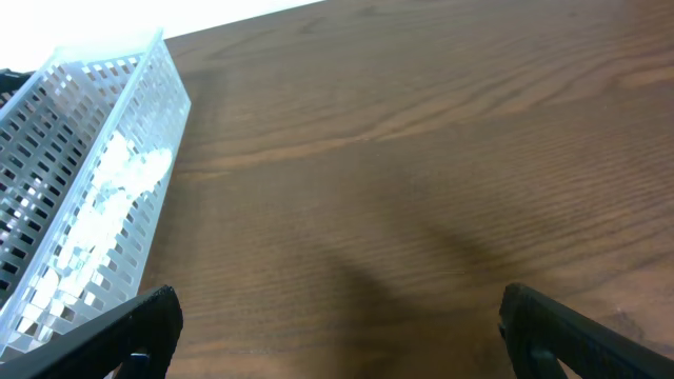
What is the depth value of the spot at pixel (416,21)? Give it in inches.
Its depth is about 17.7 in.

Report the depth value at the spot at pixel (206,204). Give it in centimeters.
30.4 cm or so.

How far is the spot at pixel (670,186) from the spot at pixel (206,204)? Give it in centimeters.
35.4 cm or so.

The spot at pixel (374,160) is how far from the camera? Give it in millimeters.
302 mm from the camera.

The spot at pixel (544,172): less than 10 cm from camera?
No

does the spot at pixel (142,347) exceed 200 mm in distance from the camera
No

